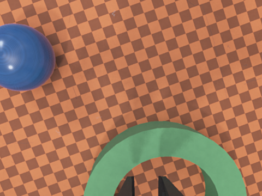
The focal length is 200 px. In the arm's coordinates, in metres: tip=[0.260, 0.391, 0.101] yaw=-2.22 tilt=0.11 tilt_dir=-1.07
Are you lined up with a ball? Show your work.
Ball: at (17, 57)
Spot straight below the gripper: (139, 158)
Error right in the picture ~ -0.070 m
Error up in the picture ~ 0.075 m
Picture right, in the arm's axes = (cos(yaw), sin(yaw)) = (cos(-2.22), sin(-2.22)) = (-0.605, -0.797)
Picture up, in the arm's axes = (-sin(yaw), cos(yaw)) = (0.797, -0.605)
Move = error right * picture right + error up * picture up = -0.070 * (-0.605, -0.797) + 0.075 * (0.797, -0.605) = (0.102, 0.010) m
Goal = tip + move = (0.260, 0.391) + (0.102, 0.010) = (0.362, 0.401) m
Distance to move = sqrt(0.102**2 + 0.010**2) = 0.102 m
Lined up (within 0.02 m)? 0.102 >= 0.02, so no
